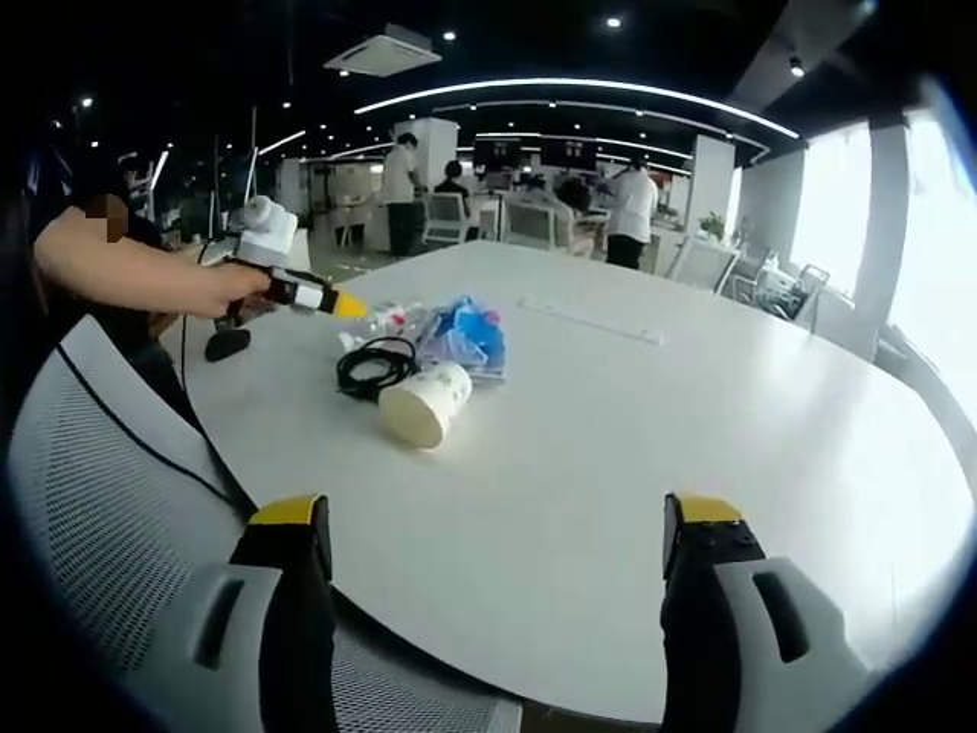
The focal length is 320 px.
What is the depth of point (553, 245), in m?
2.304
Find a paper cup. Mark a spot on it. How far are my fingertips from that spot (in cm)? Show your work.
Where the fingertips would meet: at (519, 493), depth ≈ 12.8 cm
Paper cup: at (419, 408), depth ≈ 29.1 cm
Ahead = object depth − fingertip depth = 29.1 − 12.8 = 16.3 cm
Right of the fingertips ≈ -7.9 cm
Down from the fingertips ≈ -1.2 cm
Straight-line distance = √(ahead² + right² + down²) = √(16.3² + (-7.9)² + (-1.2)²) = 18.2 cm
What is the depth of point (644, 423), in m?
0.358
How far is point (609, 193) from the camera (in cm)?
244.3
